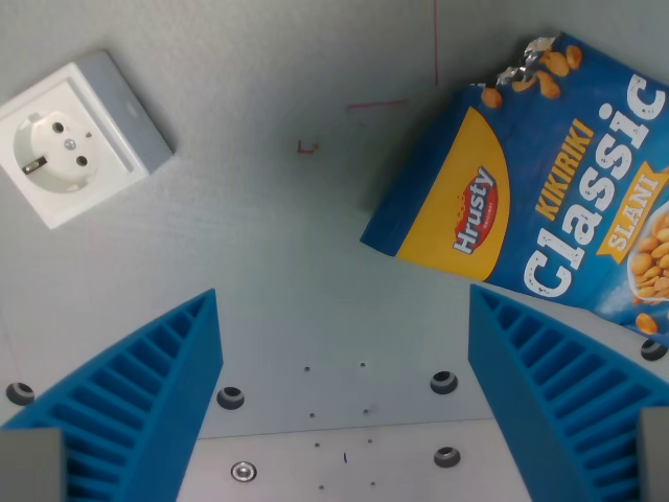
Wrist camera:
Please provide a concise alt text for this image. Workspace items viewed between gripper fingers
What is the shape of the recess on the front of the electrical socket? The recess is round.
When you look at this picture and think about how far things are from the camera, which would you say is nearer, the grey table at (281, 260) or pixel (575, 74)? Format: JSON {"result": "pixel (575, 74)"}
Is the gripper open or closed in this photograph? The gripper is open.
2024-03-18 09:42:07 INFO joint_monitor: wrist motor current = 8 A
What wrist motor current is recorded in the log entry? The recorded wrist motor current is 8 A.
what depth is the wall socket at (78, 136) at
Measure in centimetres. No need to be exact. Format: JSON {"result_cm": 32}
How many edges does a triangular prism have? A triangular prism has nine edges.
Estimate the distance between the camera and the snack bag at (544, 178). Measure in centimetres. No need to be exact. Format: JSON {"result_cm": 34}
